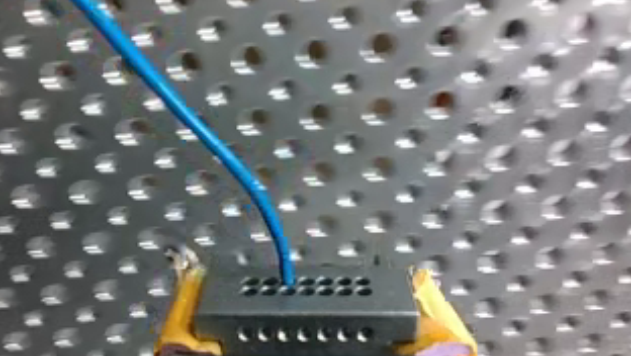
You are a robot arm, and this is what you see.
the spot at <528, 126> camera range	0.202 metres
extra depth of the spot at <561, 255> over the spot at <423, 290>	0.097 metres
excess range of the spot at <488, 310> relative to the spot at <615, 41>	0.040 metres
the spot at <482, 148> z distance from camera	0.204 metres
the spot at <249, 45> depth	0.189 metres
